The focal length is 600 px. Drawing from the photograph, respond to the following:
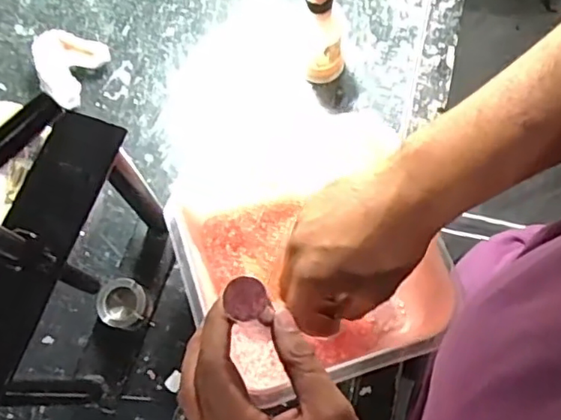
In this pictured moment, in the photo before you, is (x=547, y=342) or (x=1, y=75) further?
(x=1, y=75)

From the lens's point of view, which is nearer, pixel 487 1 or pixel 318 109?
pixel 318 109

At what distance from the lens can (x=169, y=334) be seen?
18.82 inches

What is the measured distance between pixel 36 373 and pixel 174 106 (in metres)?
0.253

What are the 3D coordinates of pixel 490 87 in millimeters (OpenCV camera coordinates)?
(121, -70, 342)

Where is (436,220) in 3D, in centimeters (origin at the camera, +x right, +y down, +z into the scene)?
(9.4, 0.6, 35.9)

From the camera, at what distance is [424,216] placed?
35.7cm

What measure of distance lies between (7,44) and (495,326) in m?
0.506

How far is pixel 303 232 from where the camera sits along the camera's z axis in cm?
38.2

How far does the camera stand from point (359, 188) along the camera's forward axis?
1.230 ft

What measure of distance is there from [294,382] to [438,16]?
15.16 inches

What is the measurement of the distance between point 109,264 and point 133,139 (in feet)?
0.370

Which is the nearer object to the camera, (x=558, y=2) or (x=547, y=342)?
(x=547, y=342)

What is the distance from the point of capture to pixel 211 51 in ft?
1.830

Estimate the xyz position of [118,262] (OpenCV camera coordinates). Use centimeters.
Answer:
(-13.3, 4.3, 48.9)

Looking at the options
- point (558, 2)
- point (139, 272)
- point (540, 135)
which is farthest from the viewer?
point (558, 2)

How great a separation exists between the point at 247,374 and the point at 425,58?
32.2cm

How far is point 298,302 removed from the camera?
379mm

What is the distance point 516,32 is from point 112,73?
1.240 metres

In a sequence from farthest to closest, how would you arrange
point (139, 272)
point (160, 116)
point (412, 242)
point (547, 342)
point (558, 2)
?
point (558, 2)
point (160, 116)
point (139, 272)
point (412, 242)
point (547, 342)

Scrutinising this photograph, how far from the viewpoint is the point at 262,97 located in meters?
0.547

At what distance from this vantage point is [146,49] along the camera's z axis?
55.6 centimetres

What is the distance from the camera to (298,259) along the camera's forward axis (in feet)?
1.234
